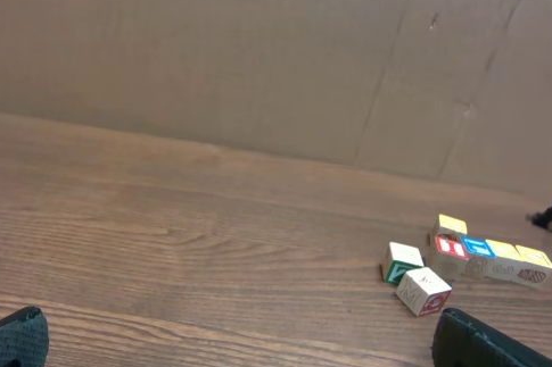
(1) how far do I still have to push forward to be even with the pale block at (446,253)
Solution: ~0.248 m
(2) Side offset from my fingertips to the pale block at (446,253)?
Solution: 0.221 m to the right
